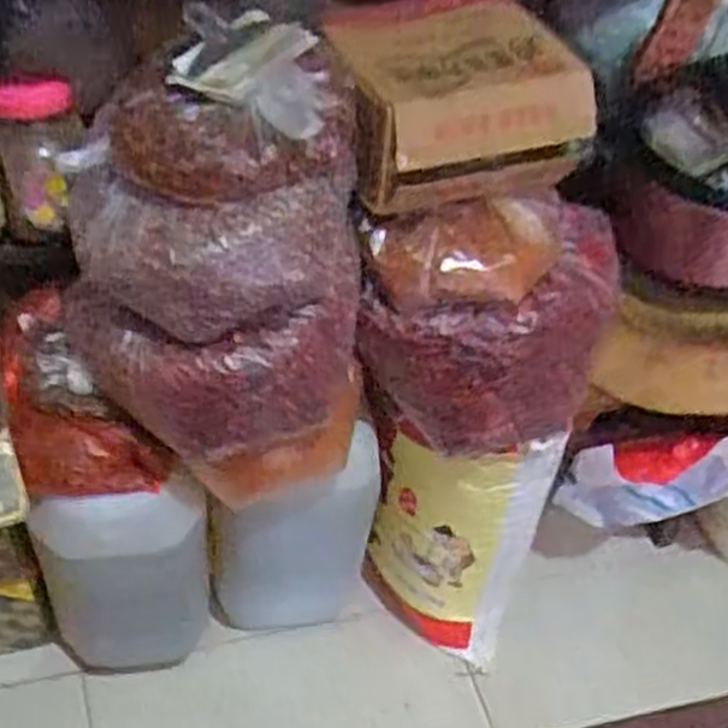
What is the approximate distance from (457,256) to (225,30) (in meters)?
0.33

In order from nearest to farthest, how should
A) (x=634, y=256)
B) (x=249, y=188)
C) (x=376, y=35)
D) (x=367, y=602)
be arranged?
(x=249, y=188), (x=376, y=35), (x=634, y=256), (x=367, y=602)

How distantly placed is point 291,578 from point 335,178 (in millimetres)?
613

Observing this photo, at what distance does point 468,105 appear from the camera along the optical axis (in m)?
1.06

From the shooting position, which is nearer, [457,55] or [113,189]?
[113,189]

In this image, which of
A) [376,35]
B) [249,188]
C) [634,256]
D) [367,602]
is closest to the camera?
[249,188]

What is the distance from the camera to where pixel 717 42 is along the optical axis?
1424mm

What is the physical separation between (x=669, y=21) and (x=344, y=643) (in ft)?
3.15

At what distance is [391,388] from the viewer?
44.98 inches

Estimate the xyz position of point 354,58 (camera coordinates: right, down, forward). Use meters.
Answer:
(-0.020, -0.330, 1.112)

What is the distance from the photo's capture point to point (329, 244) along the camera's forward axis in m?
0.97

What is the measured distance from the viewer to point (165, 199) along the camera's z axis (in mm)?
942

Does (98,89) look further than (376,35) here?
Yes

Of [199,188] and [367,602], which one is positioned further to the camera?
[367,602]

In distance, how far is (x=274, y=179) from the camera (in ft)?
3.05

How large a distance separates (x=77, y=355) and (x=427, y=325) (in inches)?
15.82

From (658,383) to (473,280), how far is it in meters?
0.40

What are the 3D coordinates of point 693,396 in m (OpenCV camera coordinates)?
(0.430, 0.054, 1.334)

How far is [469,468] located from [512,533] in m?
0.18

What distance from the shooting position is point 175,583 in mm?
1216

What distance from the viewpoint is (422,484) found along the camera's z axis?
124.5cm

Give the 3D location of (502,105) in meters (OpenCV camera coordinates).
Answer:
(0.135, -0.261, 1.065)

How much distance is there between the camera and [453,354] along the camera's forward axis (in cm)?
108.4
